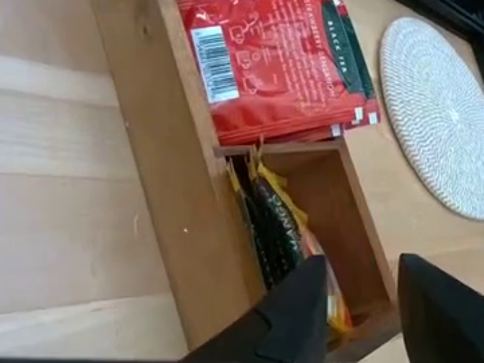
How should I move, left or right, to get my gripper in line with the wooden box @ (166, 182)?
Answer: Easy: left.
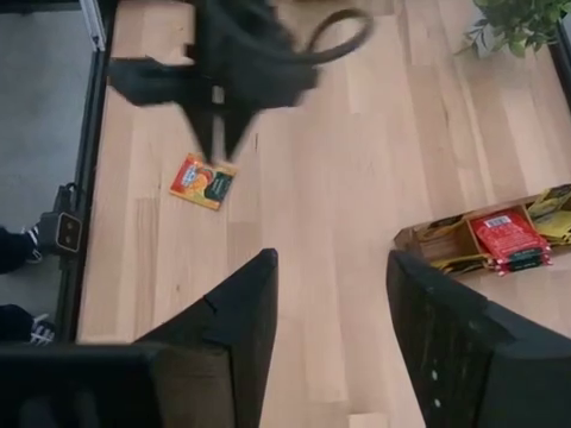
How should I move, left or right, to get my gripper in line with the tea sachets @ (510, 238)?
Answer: Easy: right.
